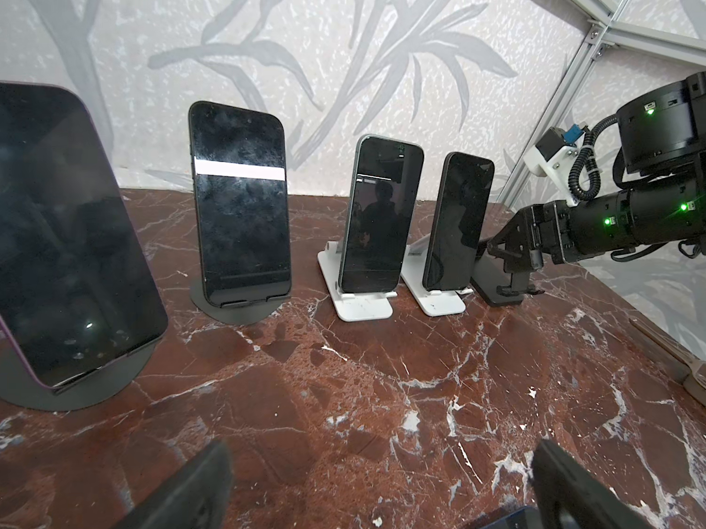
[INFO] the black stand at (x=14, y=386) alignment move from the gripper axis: left: 23.7 cm, down: 6.3 cm
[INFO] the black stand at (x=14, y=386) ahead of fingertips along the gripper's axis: 9.0 cm
